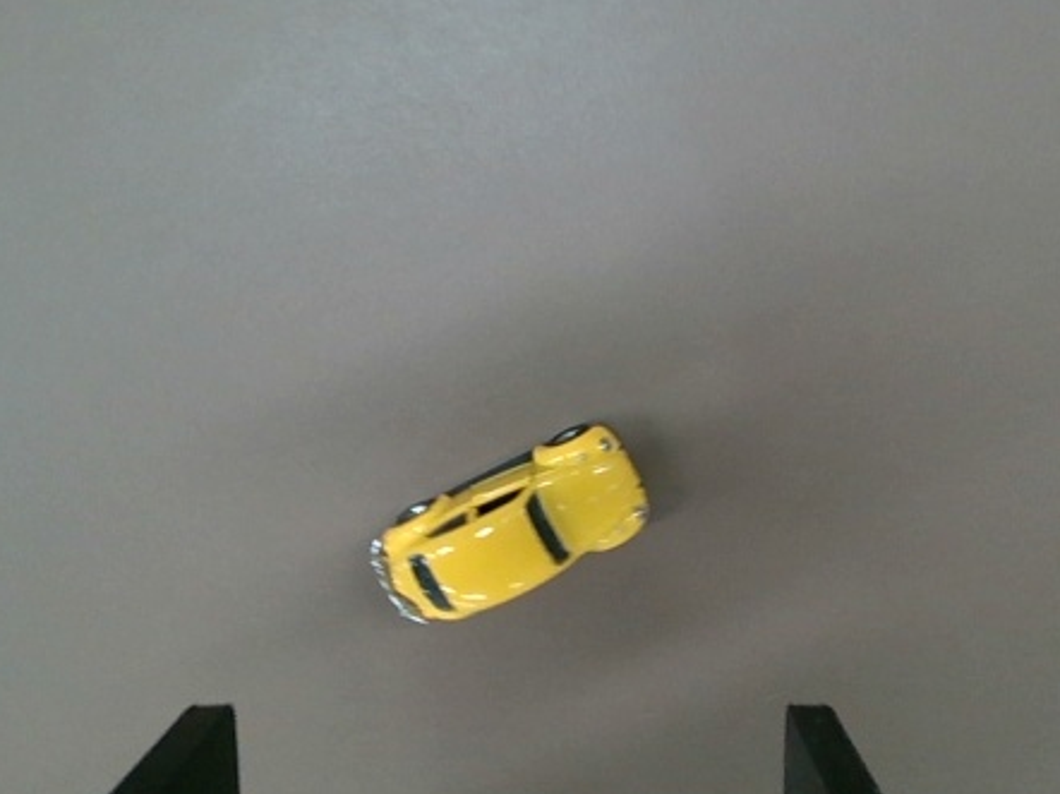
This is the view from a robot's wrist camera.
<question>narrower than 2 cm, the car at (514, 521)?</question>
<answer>No</answer>
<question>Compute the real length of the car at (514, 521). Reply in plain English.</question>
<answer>Approximately 10.7 cm.</answer>
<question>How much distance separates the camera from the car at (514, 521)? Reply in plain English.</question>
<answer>Around 34.4 cm.</answer>
